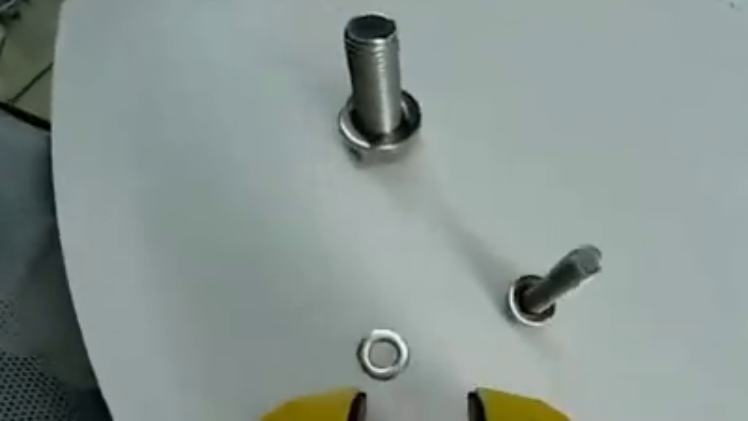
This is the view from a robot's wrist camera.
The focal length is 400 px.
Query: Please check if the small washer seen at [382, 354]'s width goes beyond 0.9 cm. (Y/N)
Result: Y.
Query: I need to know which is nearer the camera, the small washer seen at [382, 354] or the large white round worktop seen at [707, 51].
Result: small washer
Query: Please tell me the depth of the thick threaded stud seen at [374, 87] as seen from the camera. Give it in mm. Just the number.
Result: 142
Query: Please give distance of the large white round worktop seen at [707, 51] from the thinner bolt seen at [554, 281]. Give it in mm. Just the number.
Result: 282
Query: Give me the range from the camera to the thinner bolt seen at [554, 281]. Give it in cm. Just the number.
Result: 11.6
